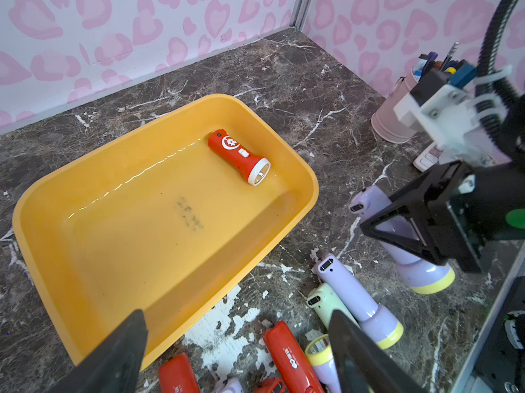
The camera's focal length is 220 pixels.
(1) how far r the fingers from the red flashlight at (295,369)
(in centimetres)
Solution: 21.4 cm away.
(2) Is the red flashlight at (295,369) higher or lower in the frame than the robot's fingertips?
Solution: In the frame, the red flashlight at (295,369) appears lower than the robot's fingertips.
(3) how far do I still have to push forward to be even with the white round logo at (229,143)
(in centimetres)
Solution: About 31.6 cm, forward only.
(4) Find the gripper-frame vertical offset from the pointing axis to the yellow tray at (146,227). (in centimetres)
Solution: In gripper coordinates, the vertical correction needed to align with the yellow tray at (146,227) is 10.4 cm down.
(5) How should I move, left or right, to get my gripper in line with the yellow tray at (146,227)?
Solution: Should be left.
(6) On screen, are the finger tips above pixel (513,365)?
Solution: Yes.
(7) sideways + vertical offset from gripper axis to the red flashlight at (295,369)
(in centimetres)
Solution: Move the gripper 6.5 cm right and 18.9 cm down.
